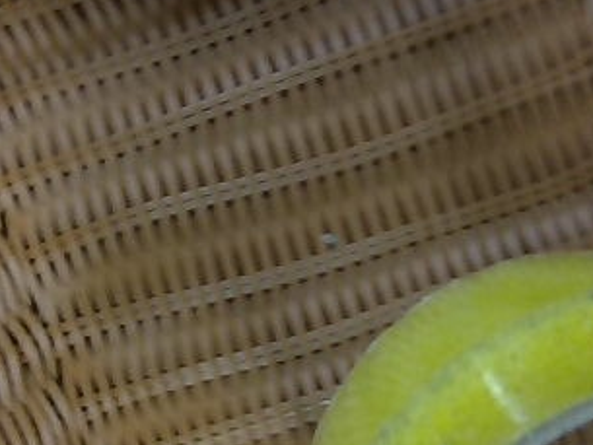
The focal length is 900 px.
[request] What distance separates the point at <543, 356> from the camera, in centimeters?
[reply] about 12.7 cm
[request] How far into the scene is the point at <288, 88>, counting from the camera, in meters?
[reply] about 0.257 m
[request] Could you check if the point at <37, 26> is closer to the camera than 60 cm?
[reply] yes
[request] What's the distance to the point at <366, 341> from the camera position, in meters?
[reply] about 0.259 m
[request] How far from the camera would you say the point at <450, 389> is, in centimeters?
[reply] about 12.7 cm
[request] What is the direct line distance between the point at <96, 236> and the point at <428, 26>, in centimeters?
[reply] about 11.2 cm
